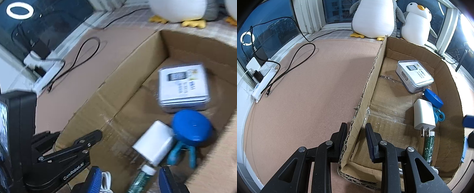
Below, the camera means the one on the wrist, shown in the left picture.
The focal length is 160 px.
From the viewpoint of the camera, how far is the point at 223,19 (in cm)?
29.0

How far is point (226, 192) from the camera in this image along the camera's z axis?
12.5 centimetres

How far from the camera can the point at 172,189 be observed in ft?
0.243

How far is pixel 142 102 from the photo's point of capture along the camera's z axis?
25.2 centimetres

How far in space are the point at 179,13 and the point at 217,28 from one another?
0.091 metres

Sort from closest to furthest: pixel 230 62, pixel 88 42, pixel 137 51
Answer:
pixel 230 62 < pixel 137 51 < pixel 88 42

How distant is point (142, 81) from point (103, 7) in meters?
0.489

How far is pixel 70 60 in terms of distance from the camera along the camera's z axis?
0.491 meters

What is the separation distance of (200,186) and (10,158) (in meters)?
0.206

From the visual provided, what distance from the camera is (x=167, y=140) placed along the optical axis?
17.3 cm

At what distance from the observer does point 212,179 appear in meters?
0.143

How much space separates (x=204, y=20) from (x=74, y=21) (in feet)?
1.575

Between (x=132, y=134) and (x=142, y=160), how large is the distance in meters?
0.045

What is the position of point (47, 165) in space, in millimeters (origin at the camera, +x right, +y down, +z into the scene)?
(-80, 70, 147)

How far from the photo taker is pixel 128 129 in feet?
0.772

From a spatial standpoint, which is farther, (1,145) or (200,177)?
(200,177)

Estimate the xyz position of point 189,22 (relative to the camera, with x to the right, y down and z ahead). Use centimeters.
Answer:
(15.9, -18.5, 31.8)

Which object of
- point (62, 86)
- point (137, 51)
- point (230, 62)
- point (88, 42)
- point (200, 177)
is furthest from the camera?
point (88, 42)

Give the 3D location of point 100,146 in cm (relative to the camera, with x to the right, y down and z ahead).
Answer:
(-3.0, 7.8, 24.2)

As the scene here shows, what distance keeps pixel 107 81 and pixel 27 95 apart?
0.128m

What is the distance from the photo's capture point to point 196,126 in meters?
0.165

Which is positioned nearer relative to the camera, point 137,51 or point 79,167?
point 79,167

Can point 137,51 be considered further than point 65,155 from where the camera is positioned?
Yes
